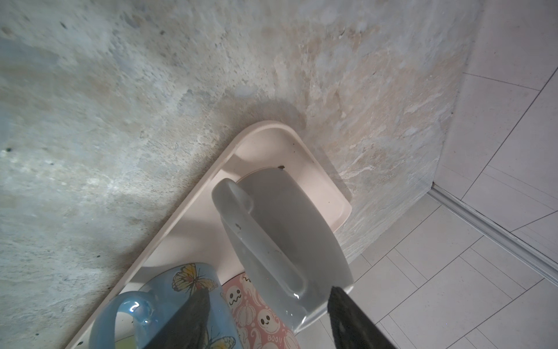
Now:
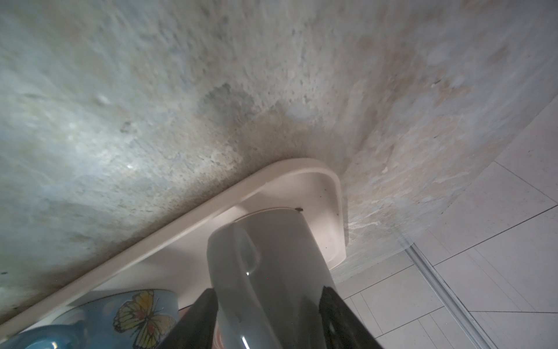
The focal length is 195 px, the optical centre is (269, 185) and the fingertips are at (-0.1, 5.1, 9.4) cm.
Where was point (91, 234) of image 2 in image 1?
[141, 216]
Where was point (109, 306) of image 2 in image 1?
[167, 278]
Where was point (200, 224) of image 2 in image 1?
[204, 187]
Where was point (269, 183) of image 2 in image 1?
[238, 145]
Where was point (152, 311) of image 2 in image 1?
[197, 276]
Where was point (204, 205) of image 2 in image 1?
[203, 176]
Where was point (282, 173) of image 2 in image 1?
[244, 135]
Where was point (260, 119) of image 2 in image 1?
[219, 104]
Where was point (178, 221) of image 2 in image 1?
[191, 192]
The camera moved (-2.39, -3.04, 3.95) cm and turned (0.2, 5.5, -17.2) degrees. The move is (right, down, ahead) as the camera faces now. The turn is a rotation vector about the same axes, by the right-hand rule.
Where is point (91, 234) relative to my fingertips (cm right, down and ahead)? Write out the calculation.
Match in image 1: (141, 216)
Lens distortion: small
Without the rotation = (141, 216) rotated by (-0.2, -5.5, 17.2) degrees = (109, 174)
Disparity in y = 174 - 234 = -60 px
Pixels from centre = 174 - 185 = -11 px
Depth = (focal length · move down - pixels from centre · move ahead) / disparity = (195 · (-3.04) - (-11) · 3.95) / (-60) = (-592.8 - (-43.45)) / (-60) = -549.35 / (-60) = 9.2 cm
Right of the camera ≈ -8.4 cm
Down from the camera ≈ 2.1 cm
From the fingertips = (right, down, depth) - fingertips = (-8.4, 2.1, 9.2) - (-0.1, 5.1, 9.4) = (-8.3, -3.0, -0.2) cm
If I closed now, would that point be between the fingertips? no
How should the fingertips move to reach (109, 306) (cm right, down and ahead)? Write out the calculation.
Match in image 1: (167, 278)
Lens distortion: small
Without the rotation = (167, 278) rotated by (-0.2, -5.5, 17.2) degrees = (117, 245)
Disparity in y = 245 - 306 = -61 px
Pixels from centre = 245 - 185 = 60 px
Depth = (focal length · move down - pixels from centre · move ahead) / disparity = (195 · (-3.04) - 60 · 3.95) / (-61) = (-592.8 - 237) / (-61) = -829.8 / (-61) = 13.6 cm
Right of the camera ≈ -11.2 cm
Down from the camera ≈ 7.9 cm
From the fingertips = (right, down, depth) - fingertips = (-11.2, 7.9, 13.6) - (-0.1, 5.1, 9.4) = (-11.1, 2.8, 4.2) cm
If I closed now, would that point be between the fingertips? no
